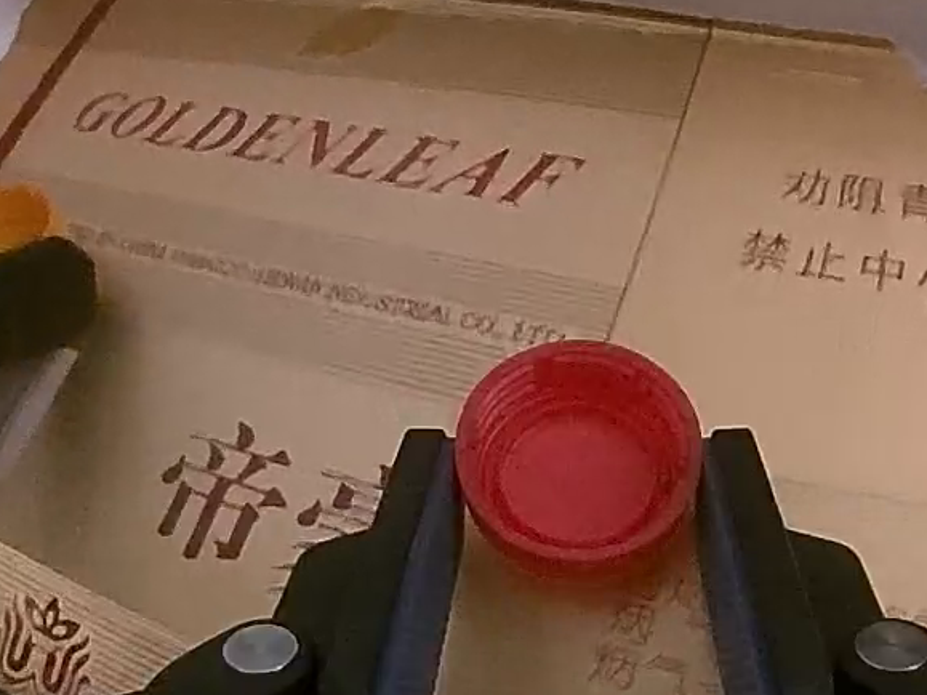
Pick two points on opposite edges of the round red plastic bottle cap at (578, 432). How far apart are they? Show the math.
Real size ≈ 3.0 cm
Edge pixels: (578, 340), (578, 575)
Size in the image = 575 − 340 = 235 px
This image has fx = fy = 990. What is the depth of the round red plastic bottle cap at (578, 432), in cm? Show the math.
Distance = focal length × real size / size in the image = 990 × 3.0 / 235 = 12.6 cm
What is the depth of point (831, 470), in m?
0.130
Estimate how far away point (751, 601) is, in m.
0.086
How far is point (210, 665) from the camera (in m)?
0.073
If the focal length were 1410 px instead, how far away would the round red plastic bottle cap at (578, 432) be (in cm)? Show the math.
Distance = focal length × real size / size in the image = 1410 × 3.0 / 235 = 18.0 cm
